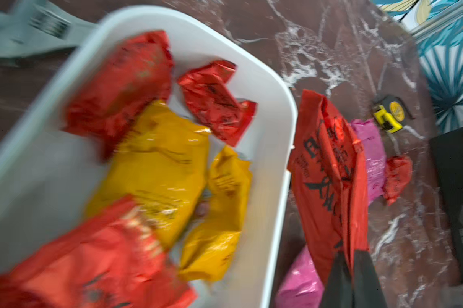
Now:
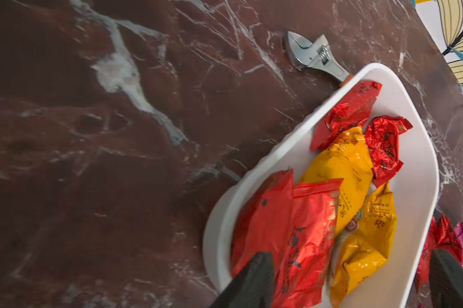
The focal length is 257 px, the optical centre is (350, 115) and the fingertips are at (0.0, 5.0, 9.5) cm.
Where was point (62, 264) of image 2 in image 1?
out of view
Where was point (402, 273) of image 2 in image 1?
[266, 233]
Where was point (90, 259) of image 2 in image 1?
out of view
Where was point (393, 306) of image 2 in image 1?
[264, 266]
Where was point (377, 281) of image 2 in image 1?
[248, 247]
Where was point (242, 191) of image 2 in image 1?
out of view
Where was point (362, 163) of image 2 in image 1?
[184, 140]
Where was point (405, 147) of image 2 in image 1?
[249, 86]
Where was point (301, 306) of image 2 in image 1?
out of view
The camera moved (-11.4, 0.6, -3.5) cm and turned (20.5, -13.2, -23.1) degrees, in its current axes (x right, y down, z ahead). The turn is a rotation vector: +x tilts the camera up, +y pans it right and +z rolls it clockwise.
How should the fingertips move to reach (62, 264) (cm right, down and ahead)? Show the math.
In image 1: out of view, so can't triangulate
Depth ≈ 13.0 cm
Right of the camera ≈ -14.6 cm
Down from the camera ≈ 7.1 cm
Offset = (right, down, depth) - fingertips = (-14.6, 7.1, 13.0) - (0.0, 5.0, 9.5) = (-14.6, 2.1, 3.5) cm
Is that point where the fingertips would close? no
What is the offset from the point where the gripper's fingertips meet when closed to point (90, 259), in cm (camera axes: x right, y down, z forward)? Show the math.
In image 1: out of view, so can't triangulate
Depth ≈ 13.8 cm
Right of the camera ≈ -14.0 cm
Down from the camera ≈ 7.3 cm
Offset = (right, down, depth) - fingertips = (-14.0, 7.3, 13.8) - (0.0, 5.0, 9.5) = (-14.0, 2.3, 4.3) cm
Is that point where the fingertips would close? no
